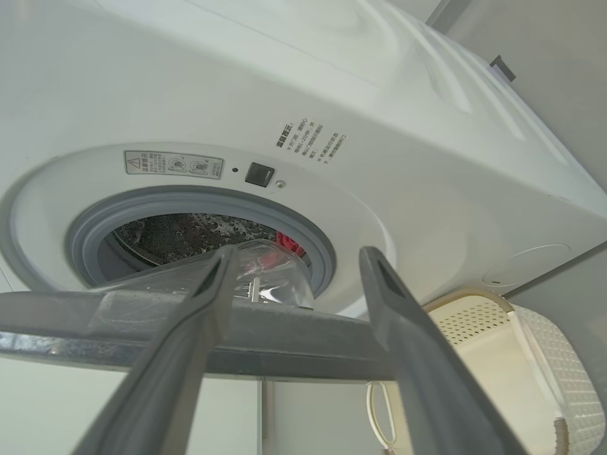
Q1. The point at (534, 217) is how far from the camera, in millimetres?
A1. It's 303 millimetres away.

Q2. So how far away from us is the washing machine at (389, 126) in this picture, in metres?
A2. The camera is 0.220 metres from the washing machine at (389, 126).

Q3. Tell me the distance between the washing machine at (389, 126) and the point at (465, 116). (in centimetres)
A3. Roughly 13.3 centimetres in a straight line.

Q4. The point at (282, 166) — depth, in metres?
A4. The depth is 0.250 metres.

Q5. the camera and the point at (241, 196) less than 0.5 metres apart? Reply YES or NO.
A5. YES

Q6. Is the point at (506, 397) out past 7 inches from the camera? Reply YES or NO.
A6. YES

